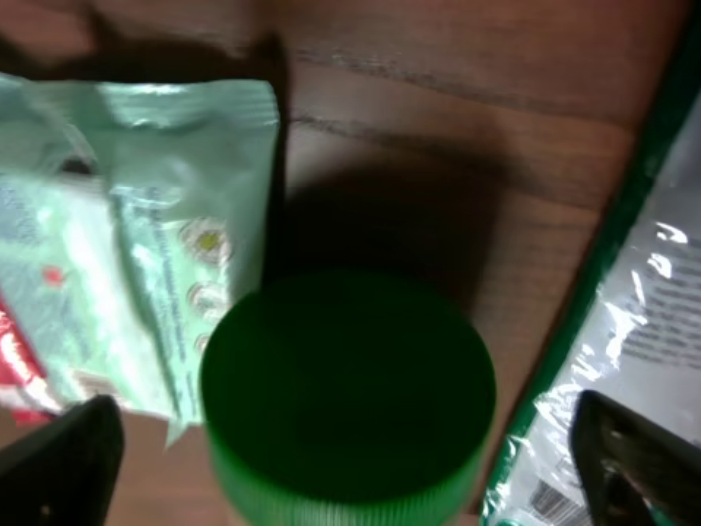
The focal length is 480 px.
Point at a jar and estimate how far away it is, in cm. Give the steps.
Position in the image: (348, 377)
Opposite edges: (202, 398), (495, 398)
Size in the image = 495 - 202 = 293 px
Actual size ≈ 6.2 cm
Depth = focal length × actual size / size in the image = 480 × 6.2 / 293 = 10.2 cm
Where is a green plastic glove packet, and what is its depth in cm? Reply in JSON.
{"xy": [101, 177], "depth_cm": 9.8}
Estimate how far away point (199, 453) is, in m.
0.216
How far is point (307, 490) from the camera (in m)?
0.085
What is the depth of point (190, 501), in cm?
25.2
